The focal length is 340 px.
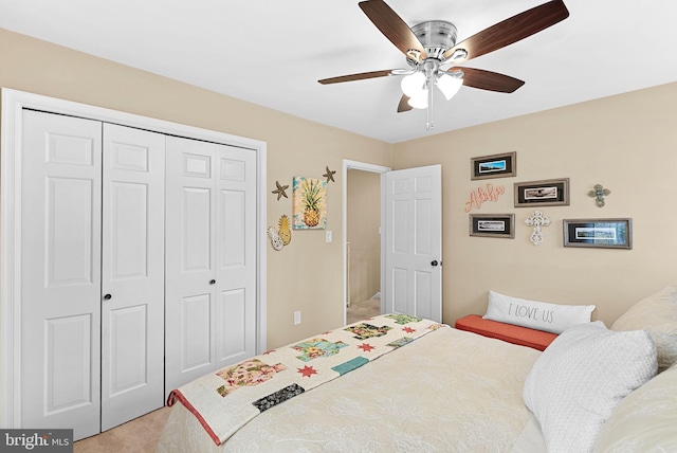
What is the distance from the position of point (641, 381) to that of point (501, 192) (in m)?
2.65

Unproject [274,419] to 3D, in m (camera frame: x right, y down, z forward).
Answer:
(-0.24, 0.72, 1.26)

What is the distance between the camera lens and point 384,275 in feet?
14.0

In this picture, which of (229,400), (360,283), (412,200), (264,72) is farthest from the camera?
(360,283)

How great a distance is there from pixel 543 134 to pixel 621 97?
0.59 metres

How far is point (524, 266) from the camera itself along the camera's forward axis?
10.8ft

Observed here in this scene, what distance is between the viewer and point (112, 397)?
2.28 metres

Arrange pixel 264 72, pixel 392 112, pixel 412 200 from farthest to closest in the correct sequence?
pixel 412 200 > pixel 392 112 > pixel 264 72

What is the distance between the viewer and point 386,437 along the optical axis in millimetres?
1177

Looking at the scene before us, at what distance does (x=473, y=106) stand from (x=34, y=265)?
3.44m

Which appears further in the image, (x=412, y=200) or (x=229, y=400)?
(x=412, y=200)

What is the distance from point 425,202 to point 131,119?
9.50ft

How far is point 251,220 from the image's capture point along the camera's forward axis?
120 inches

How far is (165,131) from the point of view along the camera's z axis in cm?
251

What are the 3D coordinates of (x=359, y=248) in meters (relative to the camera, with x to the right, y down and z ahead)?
(0.36, 0.38, 6.00)

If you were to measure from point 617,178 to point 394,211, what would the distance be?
83.6 inches

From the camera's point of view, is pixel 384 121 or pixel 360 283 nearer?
pixel 384 121

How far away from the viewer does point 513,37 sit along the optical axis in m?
1.48

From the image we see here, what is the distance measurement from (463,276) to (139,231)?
3116mm

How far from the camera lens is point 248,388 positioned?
4.88 feet

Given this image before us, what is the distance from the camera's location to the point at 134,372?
238 cm

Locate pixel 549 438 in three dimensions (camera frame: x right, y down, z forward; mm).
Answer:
(655, 659, 1057)
